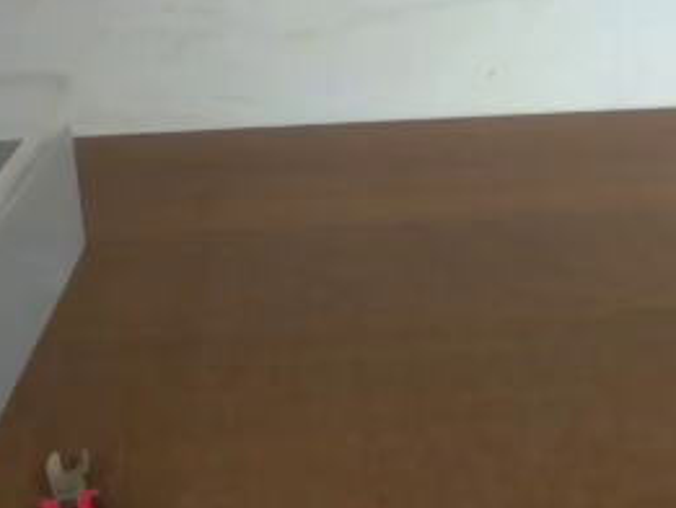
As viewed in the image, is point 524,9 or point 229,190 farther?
point 524,9

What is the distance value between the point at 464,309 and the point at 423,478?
0.115 metres

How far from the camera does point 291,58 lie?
604mm

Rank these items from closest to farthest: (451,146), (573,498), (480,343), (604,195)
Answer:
(573,498) → (480,343) → (604,195) → (451,146)

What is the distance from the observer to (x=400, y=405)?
14.32 inches

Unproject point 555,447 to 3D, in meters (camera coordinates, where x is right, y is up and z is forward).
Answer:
(0.088, -0.078, 0.339)

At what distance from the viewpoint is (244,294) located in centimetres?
44.2

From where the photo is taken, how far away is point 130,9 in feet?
1.914

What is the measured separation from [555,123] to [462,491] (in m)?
0.366

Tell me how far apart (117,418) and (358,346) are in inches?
4.48

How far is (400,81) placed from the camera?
0.616m

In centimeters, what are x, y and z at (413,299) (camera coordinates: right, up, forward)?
(3.9, -2.3, 43.3)

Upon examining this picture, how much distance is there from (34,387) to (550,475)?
22.9 centimetres

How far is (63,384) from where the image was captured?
0.385 m

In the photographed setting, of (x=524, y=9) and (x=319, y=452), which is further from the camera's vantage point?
(x=524, y=9)

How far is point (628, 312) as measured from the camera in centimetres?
41.4

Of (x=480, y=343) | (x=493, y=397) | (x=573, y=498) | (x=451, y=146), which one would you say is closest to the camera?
(x=573, y=498)

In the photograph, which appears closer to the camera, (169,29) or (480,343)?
(480,343)

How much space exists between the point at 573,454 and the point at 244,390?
0.143 meters

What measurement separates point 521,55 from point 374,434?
0.359 metres

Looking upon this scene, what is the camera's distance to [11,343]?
37.4 cm

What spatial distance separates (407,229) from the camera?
1.620 ft

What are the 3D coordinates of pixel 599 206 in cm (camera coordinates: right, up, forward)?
(16.0, 2.9, 50.9)
